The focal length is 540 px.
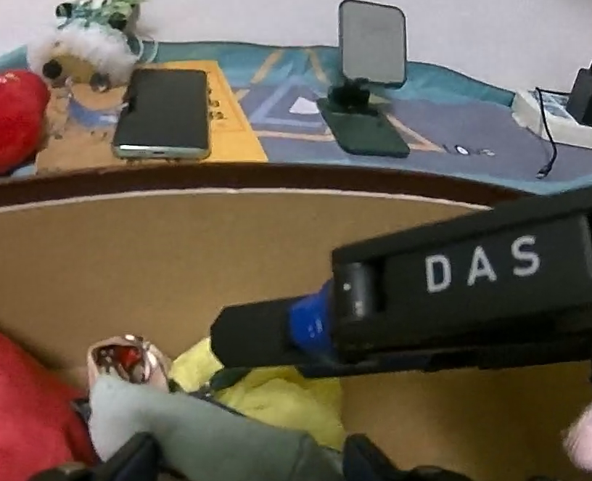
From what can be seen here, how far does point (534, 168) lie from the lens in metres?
0.541

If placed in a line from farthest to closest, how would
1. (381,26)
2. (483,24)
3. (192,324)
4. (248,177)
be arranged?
(483,24) > (381,26) > (192,324) > (248,177)

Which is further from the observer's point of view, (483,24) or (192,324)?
(483,24)

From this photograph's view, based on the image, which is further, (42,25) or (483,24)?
(483,24)

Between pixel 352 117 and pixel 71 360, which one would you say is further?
pixel 352 117

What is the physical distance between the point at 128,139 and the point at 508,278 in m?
0.365

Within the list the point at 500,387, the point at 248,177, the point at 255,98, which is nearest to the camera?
the point at 248,177

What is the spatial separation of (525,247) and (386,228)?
18.0 centimetres

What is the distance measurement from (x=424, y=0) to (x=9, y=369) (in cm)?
58.1

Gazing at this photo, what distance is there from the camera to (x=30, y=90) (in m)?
0.404

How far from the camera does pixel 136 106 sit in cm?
44.5

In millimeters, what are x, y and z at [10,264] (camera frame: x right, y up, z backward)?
(-118, -7, -202)

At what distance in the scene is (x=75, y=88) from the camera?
47.4 cm

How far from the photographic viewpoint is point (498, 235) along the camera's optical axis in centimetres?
8.1

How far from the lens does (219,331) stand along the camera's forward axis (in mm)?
154

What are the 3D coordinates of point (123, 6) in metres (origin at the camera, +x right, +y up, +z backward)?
(-0.161, 0.231, -0.470)

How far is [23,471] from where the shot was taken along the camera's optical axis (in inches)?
5.60

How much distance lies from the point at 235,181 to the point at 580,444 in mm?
166

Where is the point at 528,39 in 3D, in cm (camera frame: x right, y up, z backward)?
(30.4, 27.1, -63.0)

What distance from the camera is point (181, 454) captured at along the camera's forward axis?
0.440 feet

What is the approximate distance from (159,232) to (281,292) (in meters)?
0.070

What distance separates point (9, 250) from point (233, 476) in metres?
0.135

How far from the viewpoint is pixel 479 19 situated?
0.601 metres
